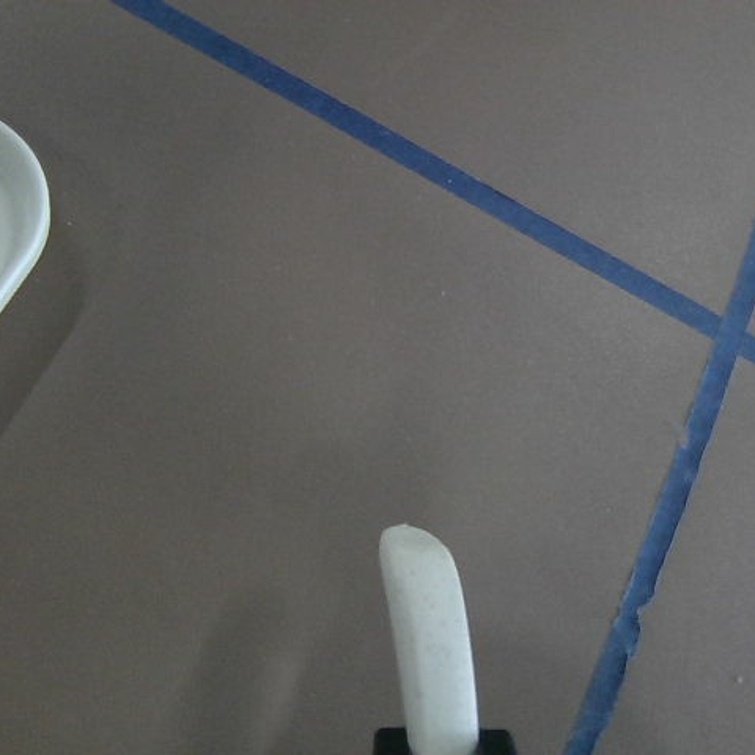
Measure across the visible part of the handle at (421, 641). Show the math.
Real size ≈ 1.6 cm
Endpoints: (394, 646), (470, 634)
Apparent size = √((470 − 394)² + (646 − 634)²) = 77 px
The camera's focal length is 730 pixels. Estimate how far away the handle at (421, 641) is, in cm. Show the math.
Depth = focal length × real size ÷ apparent size = 730 × 1.6 ÷ 77 = 15.2 cm
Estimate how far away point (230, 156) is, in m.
0.240
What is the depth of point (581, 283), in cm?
25.5
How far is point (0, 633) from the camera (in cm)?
19.2
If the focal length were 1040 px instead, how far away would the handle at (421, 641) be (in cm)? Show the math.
Depth = focal length × real size ÷ apparent size = 1040 × 1.6 ÷ 77 = 21.6 cm
